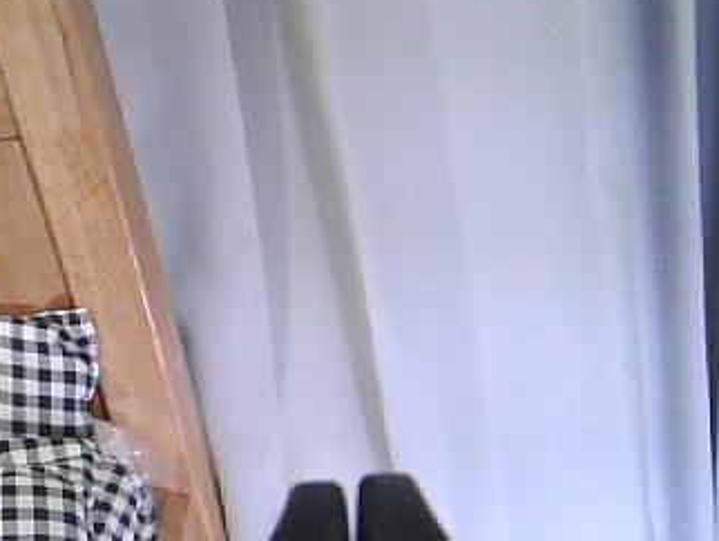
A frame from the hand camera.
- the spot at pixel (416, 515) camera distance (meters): 0.104
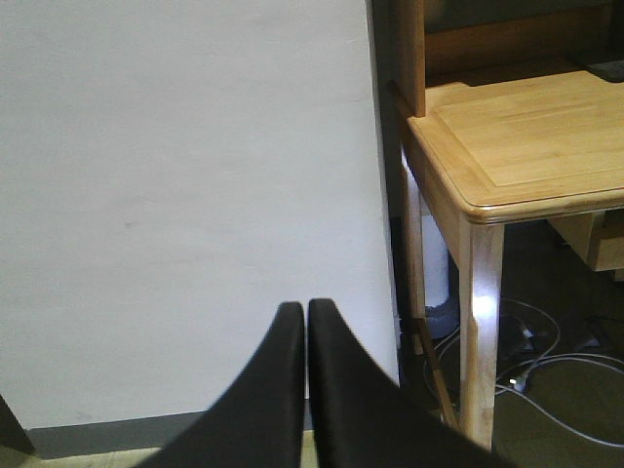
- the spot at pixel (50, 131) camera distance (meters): 0.779
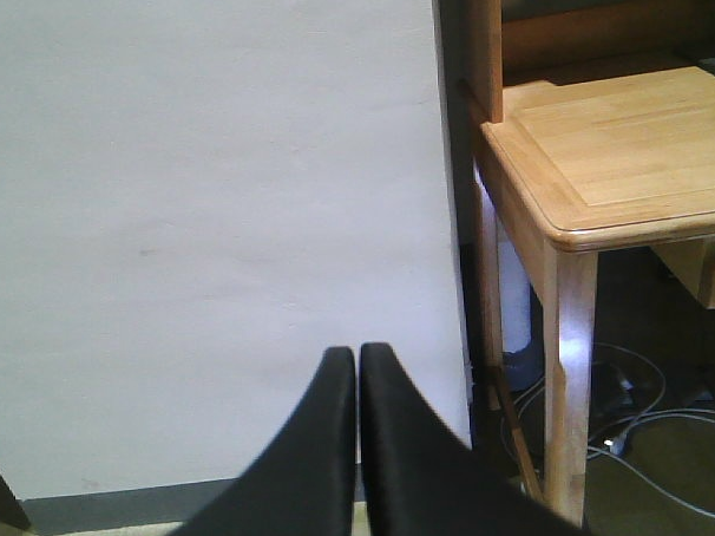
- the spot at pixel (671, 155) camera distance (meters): 0.611
